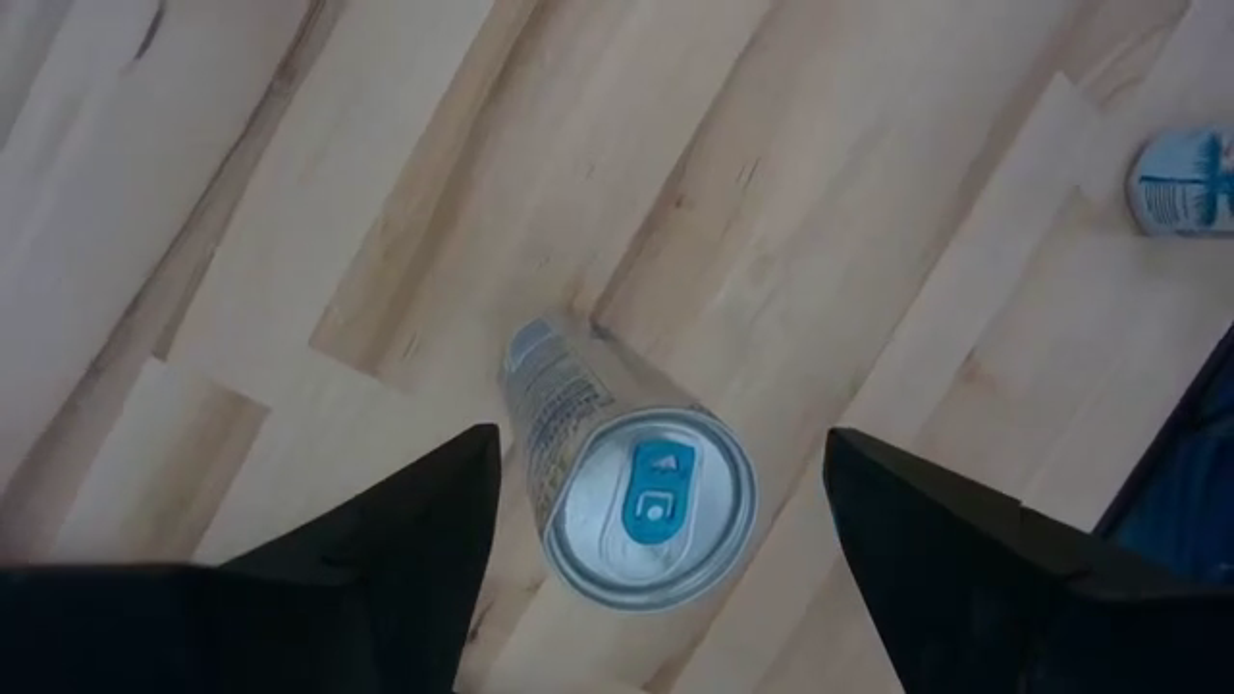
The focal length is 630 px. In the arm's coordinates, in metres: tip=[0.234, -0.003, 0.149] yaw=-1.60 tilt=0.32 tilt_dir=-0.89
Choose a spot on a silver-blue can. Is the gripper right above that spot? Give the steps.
Silver-blue can: pixel (627, 484)
Spot straight below the gripper: (633, 419)
Offset right in the image: about -0.002 m
Offset up in the image: about -0.015 m
Image right, in the arm's axes = (cos(yaw), sin(yaw)) = (cos(-1.60), sin(-1.60)) = (-0.029, -1.000)
Image up, in the arm's axes = (-sin(yaw), cos(yaw)) = (1.000, -0.029)
Move = offset right * image right + offset up * image up = -0.002 * (-0.029, -1.000) + (-0.015) * (1.000, -0.029) = (-0.015, 0.002) m
New position = tip + move = (0.234, -0.003) + (-0.015, 0.002) = (0.219, -0.001) m
Distance to move = sqrt((-0.015)^2 + 0.002^2) = 0.015 m
Lined up (within 0.02 m)? 0.015 < 0.02, so yes
